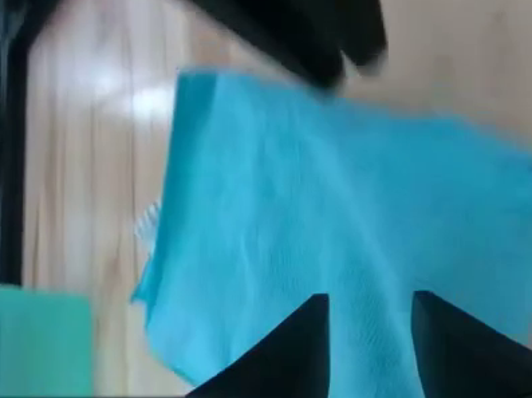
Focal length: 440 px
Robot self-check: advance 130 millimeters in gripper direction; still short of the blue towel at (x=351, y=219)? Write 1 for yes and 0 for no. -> 0
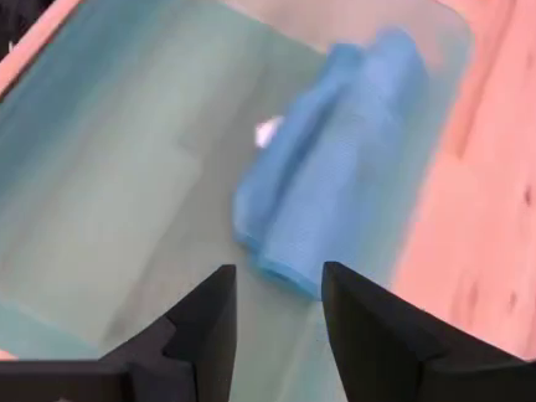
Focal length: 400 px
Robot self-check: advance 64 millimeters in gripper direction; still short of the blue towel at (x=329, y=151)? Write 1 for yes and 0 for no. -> 1
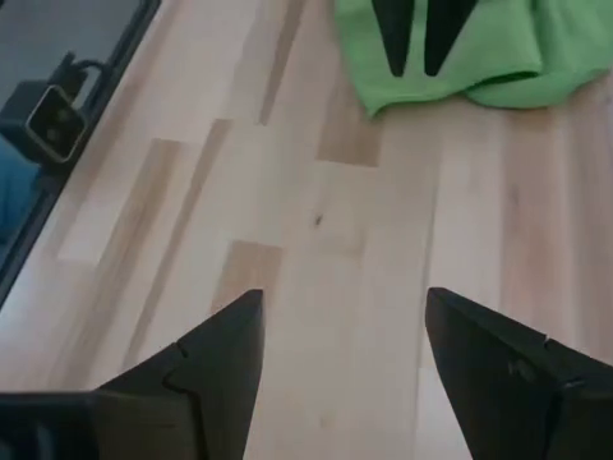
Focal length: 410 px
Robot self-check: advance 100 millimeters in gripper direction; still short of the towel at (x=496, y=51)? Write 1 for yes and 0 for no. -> 1
